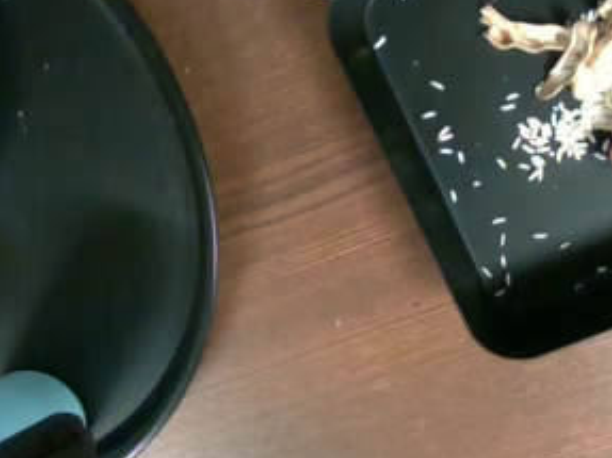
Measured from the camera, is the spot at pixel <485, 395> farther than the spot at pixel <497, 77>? Yes
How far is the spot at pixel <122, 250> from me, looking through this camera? 37.6 centimeters
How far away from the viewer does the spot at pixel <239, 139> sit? 34.7 centimeters
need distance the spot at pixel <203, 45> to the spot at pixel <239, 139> 4.7 centimeters
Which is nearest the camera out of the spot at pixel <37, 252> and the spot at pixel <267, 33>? The spot at pixel <267, 33>
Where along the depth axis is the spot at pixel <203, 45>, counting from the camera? 33.7 centimeters
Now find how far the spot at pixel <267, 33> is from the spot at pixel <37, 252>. 17.0 centimeters
